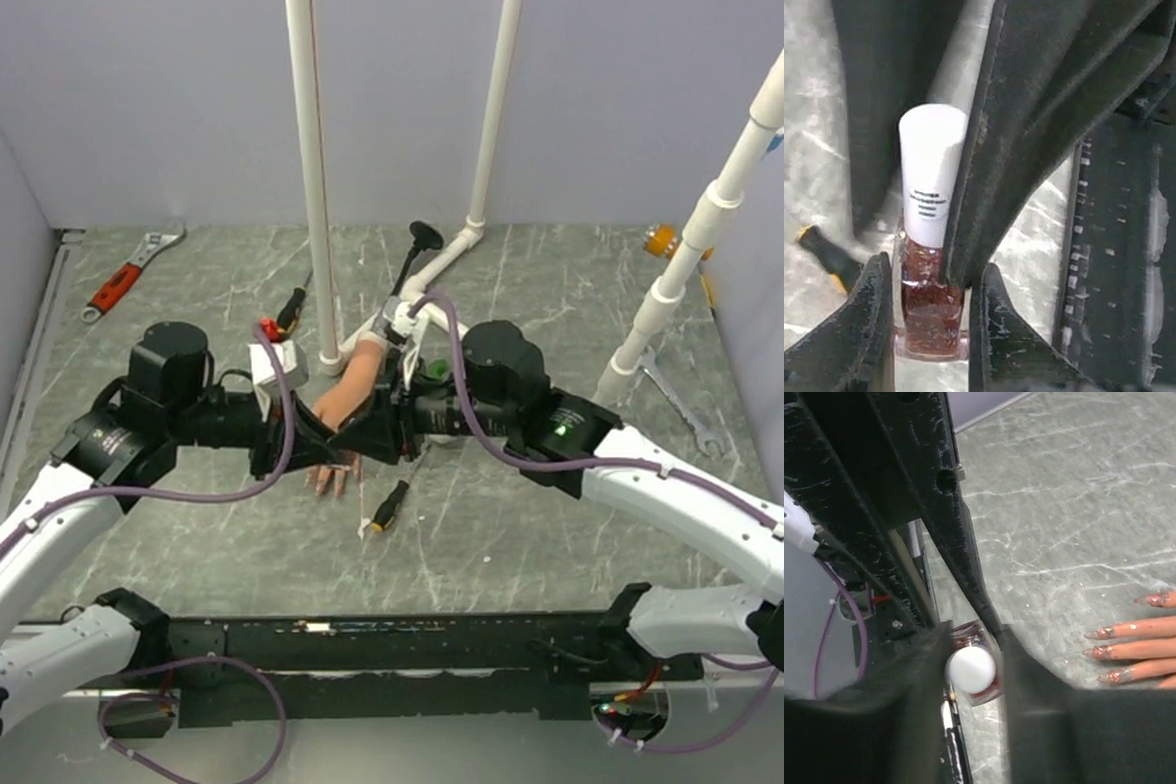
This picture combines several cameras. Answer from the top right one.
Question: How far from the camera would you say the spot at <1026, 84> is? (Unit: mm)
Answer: 100

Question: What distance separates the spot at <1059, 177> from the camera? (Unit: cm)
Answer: 46.2

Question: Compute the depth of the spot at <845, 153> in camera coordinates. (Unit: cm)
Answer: 42.4

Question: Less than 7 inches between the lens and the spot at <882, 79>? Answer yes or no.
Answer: Yes

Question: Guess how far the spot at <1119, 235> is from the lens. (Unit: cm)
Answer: 45.0

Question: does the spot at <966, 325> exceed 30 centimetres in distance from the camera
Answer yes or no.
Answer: No

